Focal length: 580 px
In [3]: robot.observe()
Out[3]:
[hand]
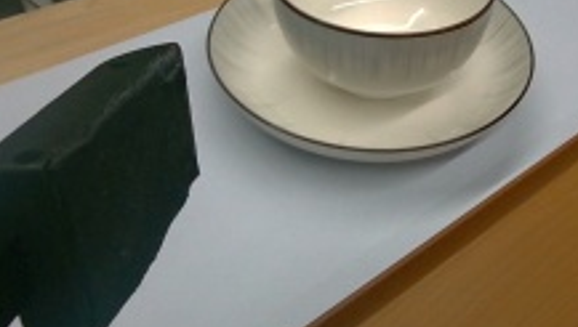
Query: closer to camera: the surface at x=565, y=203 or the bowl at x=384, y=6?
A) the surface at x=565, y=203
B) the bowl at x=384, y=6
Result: A) the surface at x=565, y=203
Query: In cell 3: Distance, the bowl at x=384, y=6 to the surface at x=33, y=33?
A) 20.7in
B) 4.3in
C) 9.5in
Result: C) 9.5in
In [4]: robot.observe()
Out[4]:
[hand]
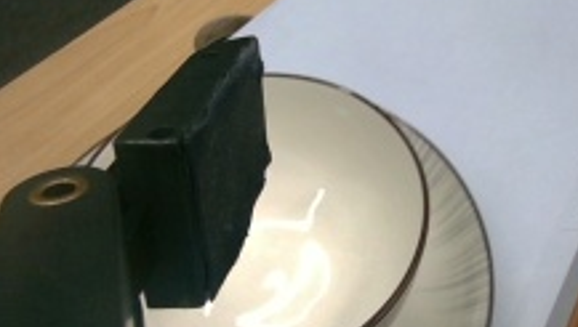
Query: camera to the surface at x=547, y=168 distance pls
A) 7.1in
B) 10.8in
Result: B) 10.8in
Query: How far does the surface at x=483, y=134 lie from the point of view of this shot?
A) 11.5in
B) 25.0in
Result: A) 11.5in
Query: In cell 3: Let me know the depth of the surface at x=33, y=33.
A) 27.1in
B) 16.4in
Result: B) 16.4in
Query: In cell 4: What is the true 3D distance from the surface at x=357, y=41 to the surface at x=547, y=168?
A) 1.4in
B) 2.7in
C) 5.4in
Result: C) 5.4in
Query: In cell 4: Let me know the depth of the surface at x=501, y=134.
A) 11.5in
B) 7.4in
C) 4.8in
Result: A) 11.5in
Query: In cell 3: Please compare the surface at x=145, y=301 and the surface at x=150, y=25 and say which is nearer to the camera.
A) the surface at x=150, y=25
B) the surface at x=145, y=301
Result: B) the surface at x=145, y=301
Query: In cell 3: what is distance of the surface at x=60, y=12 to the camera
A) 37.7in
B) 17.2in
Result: B) 17.2in
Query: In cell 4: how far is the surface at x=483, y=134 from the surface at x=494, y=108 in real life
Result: 0.8in
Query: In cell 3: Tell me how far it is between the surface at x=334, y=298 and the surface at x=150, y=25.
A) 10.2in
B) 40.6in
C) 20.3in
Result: A) 10.2in
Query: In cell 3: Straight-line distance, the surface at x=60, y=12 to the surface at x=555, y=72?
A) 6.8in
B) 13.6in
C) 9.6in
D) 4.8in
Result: B) 13.6in
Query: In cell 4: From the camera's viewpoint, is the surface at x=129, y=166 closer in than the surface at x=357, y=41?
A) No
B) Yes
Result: B) Yes
